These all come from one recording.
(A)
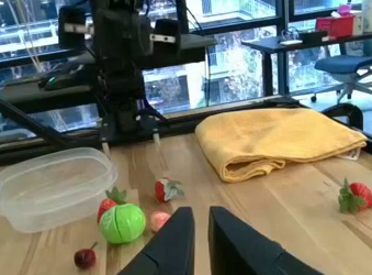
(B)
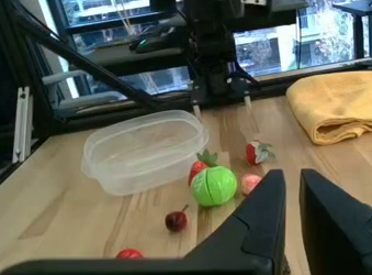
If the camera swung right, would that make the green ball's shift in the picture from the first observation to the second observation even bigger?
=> No
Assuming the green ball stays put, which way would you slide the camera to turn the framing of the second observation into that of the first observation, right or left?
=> Right
